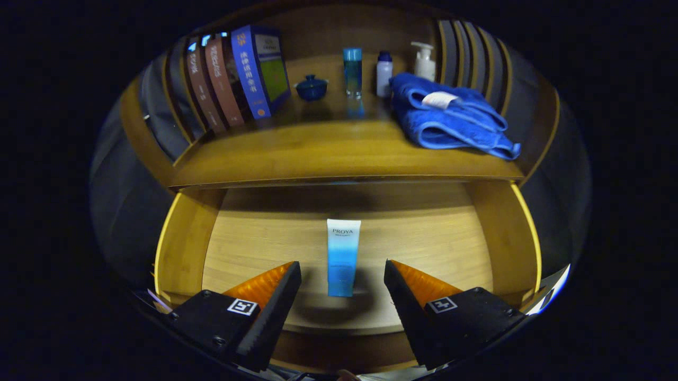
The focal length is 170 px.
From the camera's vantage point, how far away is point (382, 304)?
0.179 m

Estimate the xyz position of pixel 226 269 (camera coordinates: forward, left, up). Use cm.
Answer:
(20.4, 18.2, -12.9)

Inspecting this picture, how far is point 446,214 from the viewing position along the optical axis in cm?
25.5

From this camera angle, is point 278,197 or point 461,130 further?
point 278,197

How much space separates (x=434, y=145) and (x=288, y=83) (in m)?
0.406

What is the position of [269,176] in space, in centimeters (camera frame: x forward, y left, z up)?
(16.0, 7.4, 2.4)

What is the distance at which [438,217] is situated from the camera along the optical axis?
0.828 feet

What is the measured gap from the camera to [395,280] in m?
0.110

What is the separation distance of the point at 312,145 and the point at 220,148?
159 millimetres

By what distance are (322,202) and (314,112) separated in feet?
0.587

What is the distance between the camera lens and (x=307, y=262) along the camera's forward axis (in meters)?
0.219

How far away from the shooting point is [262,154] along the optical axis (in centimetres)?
18.6

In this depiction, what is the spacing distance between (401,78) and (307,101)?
8.47 inches

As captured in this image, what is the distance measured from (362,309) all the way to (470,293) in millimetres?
160

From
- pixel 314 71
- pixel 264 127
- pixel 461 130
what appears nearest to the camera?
pixel 461 130

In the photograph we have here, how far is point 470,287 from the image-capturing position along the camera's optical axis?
173mm

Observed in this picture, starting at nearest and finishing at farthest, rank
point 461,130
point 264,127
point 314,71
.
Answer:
point 461,130 < point 264,127 < point 314,71

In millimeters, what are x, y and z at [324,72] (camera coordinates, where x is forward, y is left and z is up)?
(337, 49, 373)

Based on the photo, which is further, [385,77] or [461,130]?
[385,77]

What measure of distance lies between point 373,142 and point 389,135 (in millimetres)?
29

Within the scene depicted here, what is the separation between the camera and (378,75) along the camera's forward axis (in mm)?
284

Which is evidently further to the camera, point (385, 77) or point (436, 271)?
point (385, 77)

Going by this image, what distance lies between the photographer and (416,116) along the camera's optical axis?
0.521 ft
